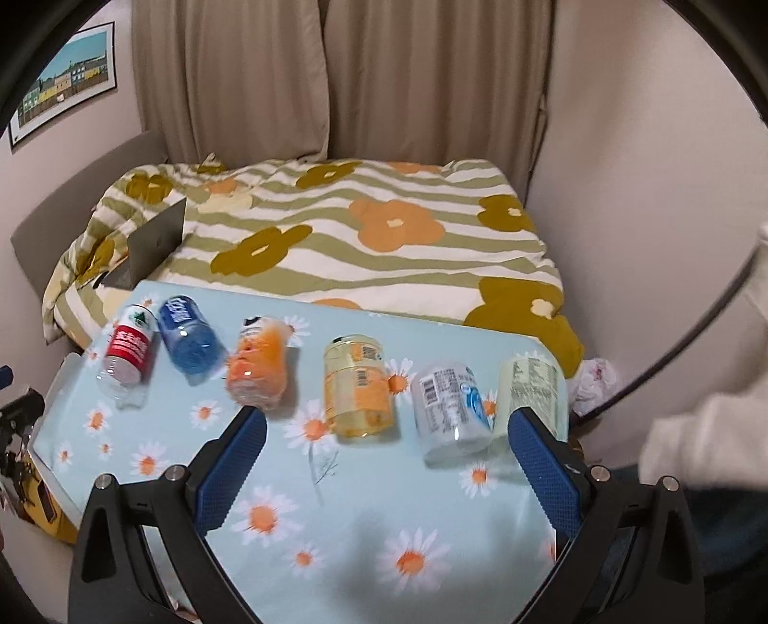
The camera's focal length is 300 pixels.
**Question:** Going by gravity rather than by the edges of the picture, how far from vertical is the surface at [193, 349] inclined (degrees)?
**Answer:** 6

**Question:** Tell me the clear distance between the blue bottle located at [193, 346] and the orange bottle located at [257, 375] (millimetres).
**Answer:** 45

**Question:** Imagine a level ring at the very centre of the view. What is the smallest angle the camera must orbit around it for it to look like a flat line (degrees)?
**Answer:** 47

